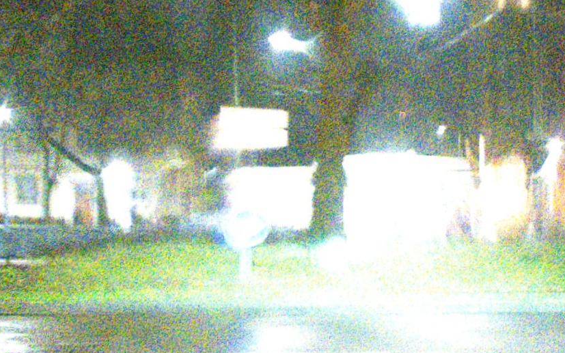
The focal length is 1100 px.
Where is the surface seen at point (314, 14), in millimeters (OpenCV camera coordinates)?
(564, -2651, 19047)

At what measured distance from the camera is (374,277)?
1799cm

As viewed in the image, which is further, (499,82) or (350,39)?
(499,82)

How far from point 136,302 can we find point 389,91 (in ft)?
24.7

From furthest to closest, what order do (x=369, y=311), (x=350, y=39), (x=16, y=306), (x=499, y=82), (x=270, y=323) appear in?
(x=499, y=82) > (x=350, y=39) > (x=16, y=306) > (x=369, y=311) > (x=270, y=323)

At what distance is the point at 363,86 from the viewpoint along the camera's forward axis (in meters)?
20.9

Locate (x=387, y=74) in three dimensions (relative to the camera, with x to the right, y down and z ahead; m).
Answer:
(2.29, -2.13, 23.97)

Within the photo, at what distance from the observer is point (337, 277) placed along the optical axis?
1815cm

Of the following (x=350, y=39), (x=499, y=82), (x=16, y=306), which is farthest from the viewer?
(x=499, y=82)

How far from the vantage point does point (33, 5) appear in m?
21.3

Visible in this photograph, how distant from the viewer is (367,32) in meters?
23.2

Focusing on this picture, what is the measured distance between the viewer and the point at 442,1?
2118 centimetres

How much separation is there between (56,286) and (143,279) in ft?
4.94

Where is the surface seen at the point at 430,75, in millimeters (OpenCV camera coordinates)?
(2935, -1917, 21765)

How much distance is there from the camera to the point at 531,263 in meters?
17.7

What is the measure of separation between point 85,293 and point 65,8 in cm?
664

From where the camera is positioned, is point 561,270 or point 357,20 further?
point 357,20

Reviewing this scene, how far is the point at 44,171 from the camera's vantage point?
2789 inches

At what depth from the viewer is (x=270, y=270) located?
19.5m

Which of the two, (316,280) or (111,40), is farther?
(111,40)

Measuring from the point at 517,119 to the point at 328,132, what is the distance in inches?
1473

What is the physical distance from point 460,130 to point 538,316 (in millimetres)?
42121

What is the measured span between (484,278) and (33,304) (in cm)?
720
